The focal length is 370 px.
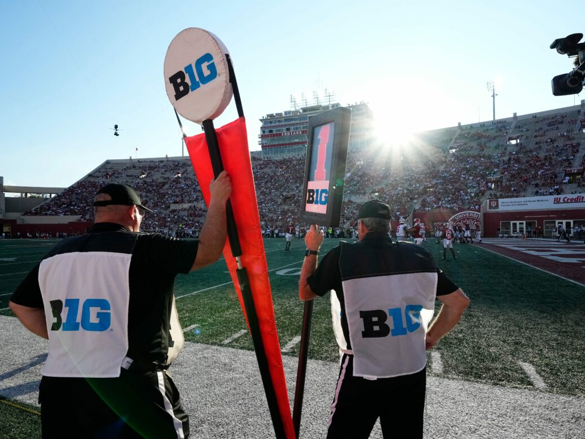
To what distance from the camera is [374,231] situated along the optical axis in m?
2.30

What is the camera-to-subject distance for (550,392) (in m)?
3.77

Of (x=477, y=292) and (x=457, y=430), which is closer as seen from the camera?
(x=457, y=430)

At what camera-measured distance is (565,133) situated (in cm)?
4349

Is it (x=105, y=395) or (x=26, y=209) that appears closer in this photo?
(x=105, y=395)

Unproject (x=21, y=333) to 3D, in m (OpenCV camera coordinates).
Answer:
(-4.43, 1.86, 5.92)

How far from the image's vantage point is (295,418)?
2.03 m

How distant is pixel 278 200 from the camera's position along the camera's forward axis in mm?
50822

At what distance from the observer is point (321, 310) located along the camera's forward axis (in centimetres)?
766

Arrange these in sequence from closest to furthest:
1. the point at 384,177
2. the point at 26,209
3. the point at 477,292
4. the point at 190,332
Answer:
the point at 190,332
the point at 477,292
the point at 384,177
the point at 26,209

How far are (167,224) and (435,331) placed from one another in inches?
1928

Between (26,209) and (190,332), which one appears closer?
(190,332)

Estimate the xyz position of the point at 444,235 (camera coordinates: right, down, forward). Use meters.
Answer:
(6.91, 0.75, 16.94)

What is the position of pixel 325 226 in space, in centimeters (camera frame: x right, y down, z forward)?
(17, 4, 198)

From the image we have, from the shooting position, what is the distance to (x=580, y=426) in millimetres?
3149

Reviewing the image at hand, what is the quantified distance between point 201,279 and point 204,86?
35.0ft

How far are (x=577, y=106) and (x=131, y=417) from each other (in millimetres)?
60365

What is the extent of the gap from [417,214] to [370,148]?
27828 mm

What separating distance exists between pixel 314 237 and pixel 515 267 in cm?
1383

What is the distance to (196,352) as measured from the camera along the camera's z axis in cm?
503

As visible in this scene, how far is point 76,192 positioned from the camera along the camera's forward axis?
191 feet

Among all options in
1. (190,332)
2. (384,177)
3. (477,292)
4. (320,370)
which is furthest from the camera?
(384,177)

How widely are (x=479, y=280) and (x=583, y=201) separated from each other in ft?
89.7
